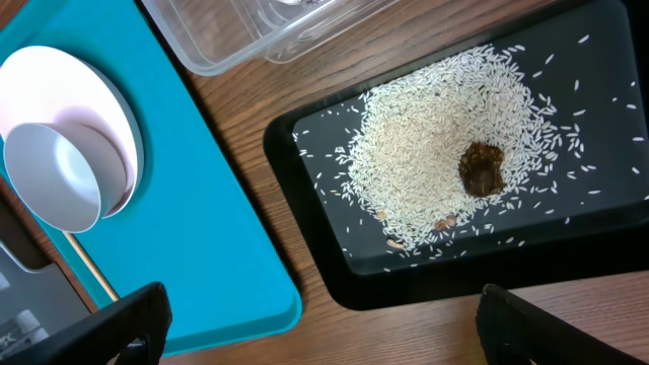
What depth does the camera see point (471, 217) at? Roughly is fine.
roughly 11 in

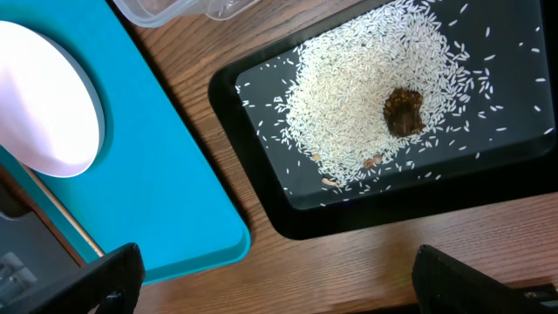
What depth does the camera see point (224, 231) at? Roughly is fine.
roughly 15 in

